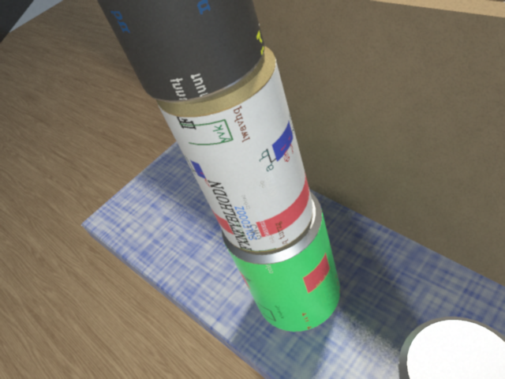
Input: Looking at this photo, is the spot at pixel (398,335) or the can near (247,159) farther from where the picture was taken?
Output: the spot at pixel (398,335)
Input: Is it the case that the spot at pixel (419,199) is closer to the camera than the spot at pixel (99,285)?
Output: yes
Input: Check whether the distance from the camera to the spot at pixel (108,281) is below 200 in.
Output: yes
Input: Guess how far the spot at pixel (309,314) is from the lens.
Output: ~13.4 in
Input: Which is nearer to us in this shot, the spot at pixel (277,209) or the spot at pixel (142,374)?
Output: the spot at pixel (277,209)
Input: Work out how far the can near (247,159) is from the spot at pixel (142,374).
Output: ~53.9 in
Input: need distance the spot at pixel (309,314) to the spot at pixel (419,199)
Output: ~5.0 in
